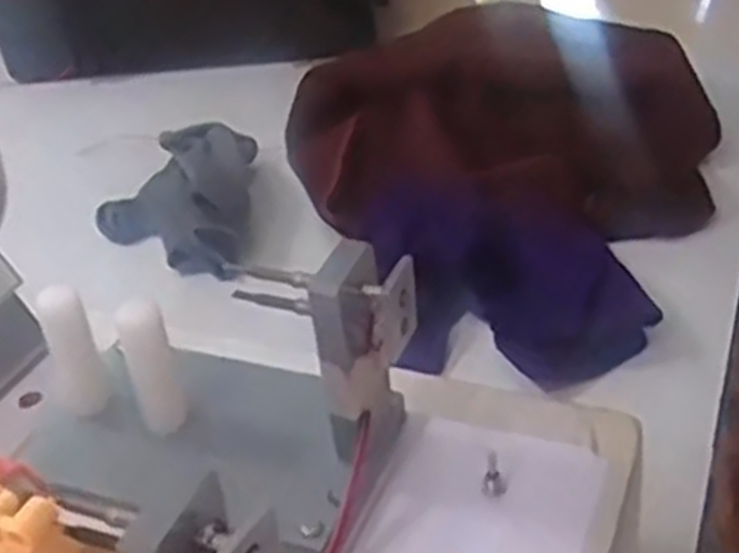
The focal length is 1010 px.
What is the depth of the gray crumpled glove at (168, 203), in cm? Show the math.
Endpoints: (97, 209), (250, 209)
Actual size ≈ 9.0 cm
Apparent size = 250 - 97 = 153 px
Distance = focal length × actual size / apparent size = 1010 × 9.0 / 153 = 59.4 cm
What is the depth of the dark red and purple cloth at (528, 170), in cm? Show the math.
Endpoints: (285, 143), (719, 143)
Actual size ≈ 26.1 cm
Apparent size = 719 - 285 = 434 px
Distance = focal length × actual size / apparent size = 1010 × 26.1 / 434 = 60.7 cm
